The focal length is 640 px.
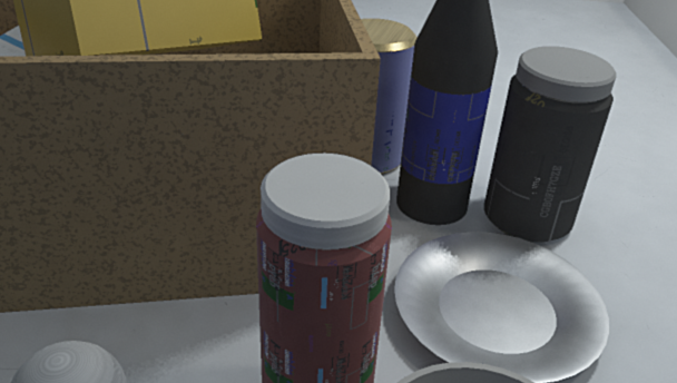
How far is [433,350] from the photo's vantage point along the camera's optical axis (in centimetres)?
38.6

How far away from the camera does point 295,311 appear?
28.4 centimetres

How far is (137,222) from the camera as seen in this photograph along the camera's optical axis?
39.2cm

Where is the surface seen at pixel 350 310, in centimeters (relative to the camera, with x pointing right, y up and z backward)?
(0.5, -5.2, -28.5)

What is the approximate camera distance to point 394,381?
0.384 metres

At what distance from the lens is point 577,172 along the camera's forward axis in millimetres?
459

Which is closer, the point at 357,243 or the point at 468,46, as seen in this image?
the point at 357,243

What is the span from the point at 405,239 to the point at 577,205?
13.3 cm

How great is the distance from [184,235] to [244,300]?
0.065 m

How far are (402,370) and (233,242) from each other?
0.132 meters

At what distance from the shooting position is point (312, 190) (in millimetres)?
276

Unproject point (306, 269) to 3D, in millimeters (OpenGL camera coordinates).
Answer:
(-13, -33, -269)

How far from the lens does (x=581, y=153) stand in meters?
0.449

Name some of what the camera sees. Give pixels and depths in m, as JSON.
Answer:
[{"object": "bottle", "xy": [450, 84], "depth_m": 0.443}, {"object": "jar", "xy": [548, 141], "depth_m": 0.444}]

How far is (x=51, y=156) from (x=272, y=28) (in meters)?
0.233

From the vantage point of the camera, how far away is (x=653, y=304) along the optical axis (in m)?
0.447
